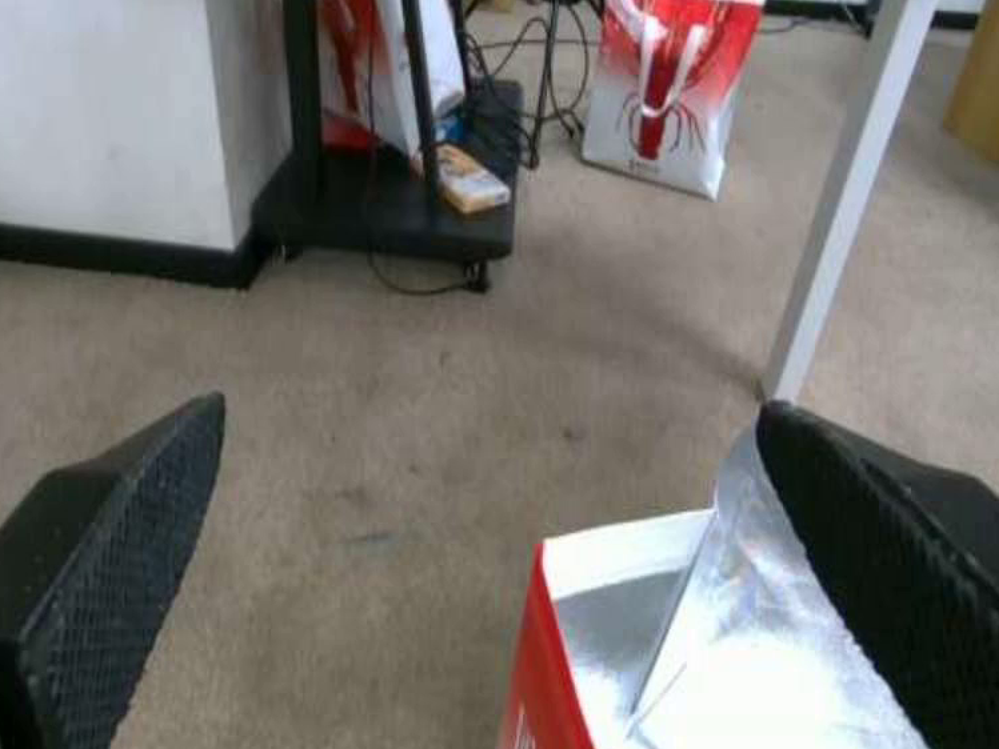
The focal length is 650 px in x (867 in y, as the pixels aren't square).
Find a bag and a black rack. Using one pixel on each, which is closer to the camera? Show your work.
Bag: pixel (678, 32), depth ≈ 122.5 cm
Black rack: pixel (331, 199), depth ≈ 105.4 cm
Compare the depths: 105.4 < 122.5
Closer to the camera: black rack
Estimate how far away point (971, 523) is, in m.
0.08
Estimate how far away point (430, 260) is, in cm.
109.7
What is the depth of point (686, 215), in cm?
127.6
